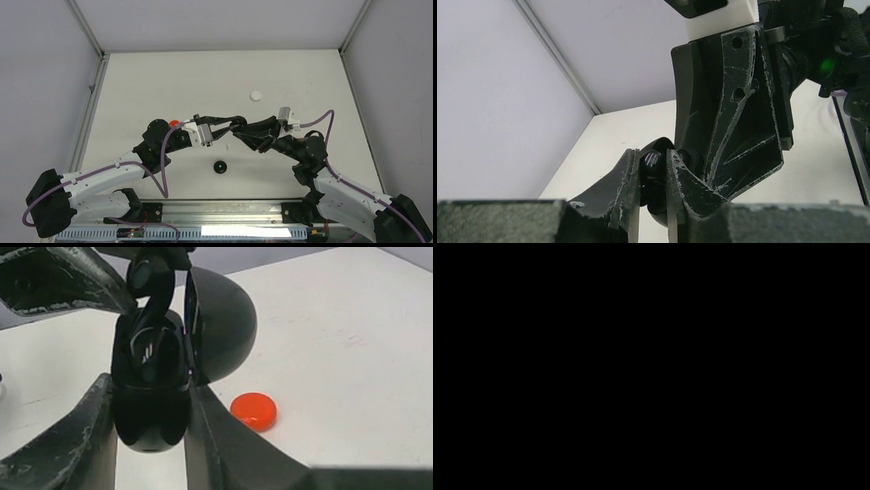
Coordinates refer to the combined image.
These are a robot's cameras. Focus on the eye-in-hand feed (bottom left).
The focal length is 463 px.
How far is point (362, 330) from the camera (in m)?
0.620
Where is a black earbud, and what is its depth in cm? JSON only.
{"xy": [153, 275], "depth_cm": 12.3}
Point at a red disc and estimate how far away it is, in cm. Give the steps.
Pixel: (253, 411)
Edge pixels: (238, 396), (275, 424)
Apparent span = √((275 - 238)² + (424 - 396)²) = 46 px
Physical span ≈ 4.8 cm
Distance from the camera = focal length · physical span / apparent span = 463 · 4.8 / 46 = 48.3 cm
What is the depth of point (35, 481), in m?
0.068
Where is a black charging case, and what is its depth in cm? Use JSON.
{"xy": [151, 409], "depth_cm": 11.9}
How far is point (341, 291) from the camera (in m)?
0.715
